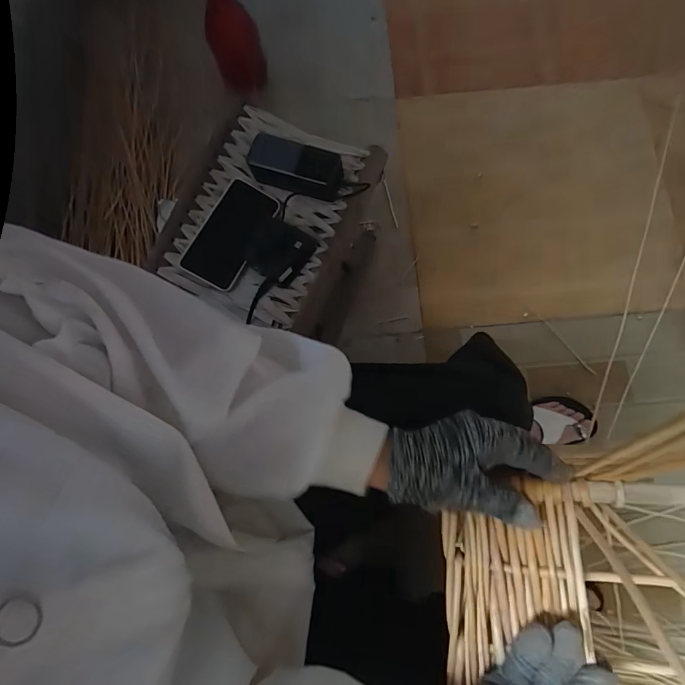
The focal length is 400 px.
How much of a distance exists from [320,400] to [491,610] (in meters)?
0.213

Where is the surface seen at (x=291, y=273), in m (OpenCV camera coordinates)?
(-0.069, -0.098, 0.563)

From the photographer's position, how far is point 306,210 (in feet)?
1.966

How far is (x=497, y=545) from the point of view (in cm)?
31.5

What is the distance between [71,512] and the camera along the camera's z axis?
21.6 cm

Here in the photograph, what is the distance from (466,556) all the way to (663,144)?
45.36 inches

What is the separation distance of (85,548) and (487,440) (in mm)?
257

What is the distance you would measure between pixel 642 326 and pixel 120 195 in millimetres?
1191

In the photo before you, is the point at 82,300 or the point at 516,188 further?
the point at 516,188

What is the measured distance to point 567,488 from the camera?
11.97 inches

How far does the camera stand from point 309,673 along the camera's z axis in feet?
1.019

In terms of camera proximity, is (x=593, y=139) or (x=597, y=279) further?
(x=593, y=139)

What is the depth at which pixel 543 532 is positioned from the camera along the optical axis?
1.017 feet

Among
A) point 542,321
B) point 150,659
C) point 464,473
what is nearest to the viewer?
point 150,659

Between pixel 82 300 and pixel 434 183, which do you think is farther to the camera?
pixel 434 183

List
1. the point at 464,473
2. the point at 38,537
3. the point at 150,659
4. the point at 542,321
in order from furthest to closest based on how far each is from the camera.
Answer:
the point at 542,321
the point at 464,473
the point at 150,659
the point at 38,537

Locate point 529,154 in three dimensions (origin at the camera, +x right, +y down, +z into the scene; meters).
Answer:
(0.485, -0.484, 0.991)

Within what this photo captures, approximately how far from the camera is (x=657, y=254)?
2.647 feet

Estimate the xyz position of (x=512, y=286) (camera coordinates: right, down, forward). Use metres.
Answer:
(0.375, -0.123, 0.851)

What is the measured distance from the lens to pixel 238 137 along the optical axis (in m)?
0.612

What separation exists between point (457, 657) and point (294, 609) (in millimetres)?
148

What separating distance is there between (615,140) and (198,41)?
3.481ft

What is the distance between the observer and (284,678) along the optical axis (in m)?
0.309
